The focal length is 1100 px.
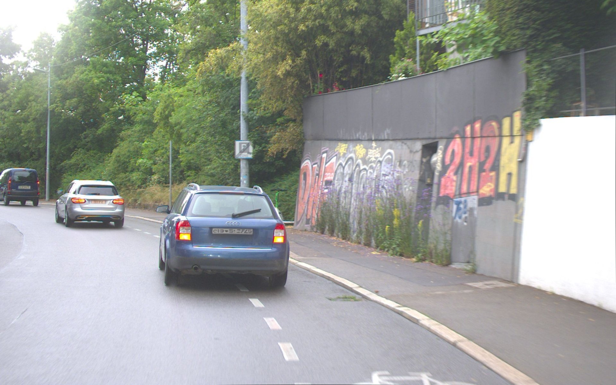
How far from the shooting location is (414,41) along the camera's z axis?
92.9ft

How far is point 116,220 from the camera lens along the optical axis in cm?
3341

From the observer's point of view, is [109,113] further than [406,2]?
Yes

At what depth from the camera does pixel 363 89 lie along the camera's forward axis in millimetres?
31177

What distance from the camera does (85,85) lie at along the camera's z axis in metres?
61.8

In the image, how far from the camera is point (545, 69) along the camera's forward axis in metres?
15.0

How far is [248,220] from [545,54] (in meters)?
4.74

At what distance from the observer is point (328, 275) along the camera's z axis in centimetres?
1770

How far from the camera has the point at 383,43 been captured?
32439 mm

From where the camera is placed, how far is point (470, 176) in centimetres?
1778

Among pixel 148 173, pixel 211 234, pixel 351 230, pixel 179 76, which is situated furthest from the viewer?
pixel 179 76

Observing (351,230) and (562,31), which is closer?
(562,31)

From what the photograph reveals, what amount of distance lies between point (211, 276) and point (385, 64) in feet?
57.5

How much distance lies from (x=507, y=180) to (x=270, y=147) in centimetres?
2015

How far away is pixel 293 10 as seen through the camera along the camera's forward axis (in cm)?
3006

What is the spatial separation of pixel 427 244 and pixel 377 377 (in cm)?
1148

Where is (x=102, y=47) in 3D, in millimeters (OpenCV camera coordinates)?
(-11226, -7757, 60625)

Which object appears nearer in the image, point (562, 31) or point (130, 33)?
point (562, 31)

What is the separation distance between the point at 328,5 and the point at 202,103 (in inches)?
605

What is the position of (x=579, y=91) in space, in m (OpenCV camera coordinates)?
(3.70, -1.30, 14.88)

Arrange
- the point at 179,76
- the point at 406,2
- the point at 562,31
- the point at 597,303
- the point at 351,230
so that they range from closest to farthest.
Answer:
the point at 597,303 < the point at 562,31 < the point at 351,230 < the point at 406,2 < the point at 179,76

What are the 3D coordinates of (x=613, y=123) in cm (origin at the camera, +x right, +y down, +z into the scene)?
(350, -74, 1248)

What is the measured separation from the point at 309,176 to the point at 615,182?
23036 mm
